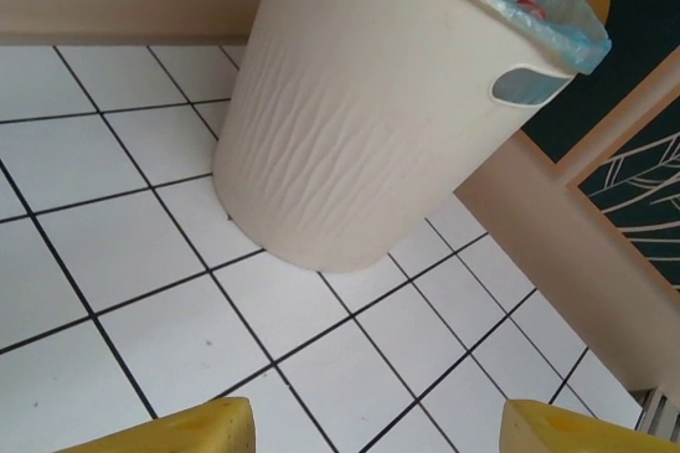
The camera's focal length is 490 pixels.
claw alignment to the bin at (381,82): Right: 0.5 centimetres / up: 2.3 centimetres.
gripper advance to level with the bin: 27.2 centimetres.
